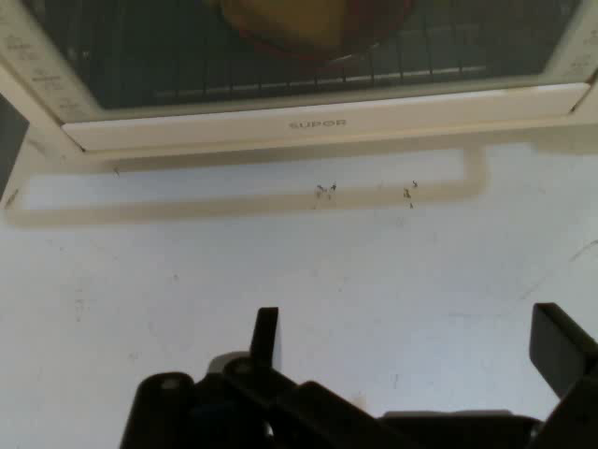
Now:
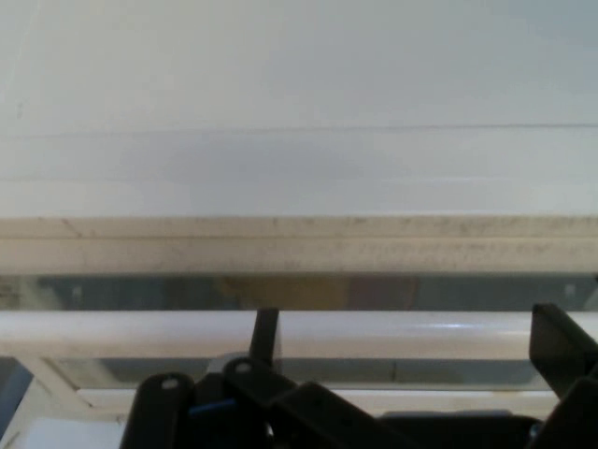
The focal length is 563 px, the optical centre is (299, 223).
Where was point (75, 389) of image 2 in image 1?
[59, 124]
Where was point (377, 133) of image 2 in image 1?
out of view
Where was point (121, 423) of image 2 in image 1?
[119, 173]
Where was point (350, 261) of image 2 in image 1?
out of view
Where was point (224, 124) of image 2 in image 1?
out of view
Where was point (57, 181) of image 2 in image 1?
out of view
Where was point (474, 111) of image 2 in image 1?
out of view
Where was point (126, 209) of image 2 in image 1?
out of view
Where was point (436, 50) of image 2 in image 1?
out of view
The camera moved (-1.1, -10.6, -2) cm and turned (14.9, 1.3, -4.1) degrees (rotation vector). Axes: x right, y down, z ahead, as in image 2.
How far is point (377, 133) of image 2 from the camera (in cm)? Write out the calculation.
Same point in image 1: out of view, so can't triangulate
Estimated depth ~ 30.1 cm
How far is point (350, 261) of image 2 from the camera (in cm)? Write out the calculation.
Same point in image 1: out of view, so can't triangulate
Estimated depth ~ 29.0 cm
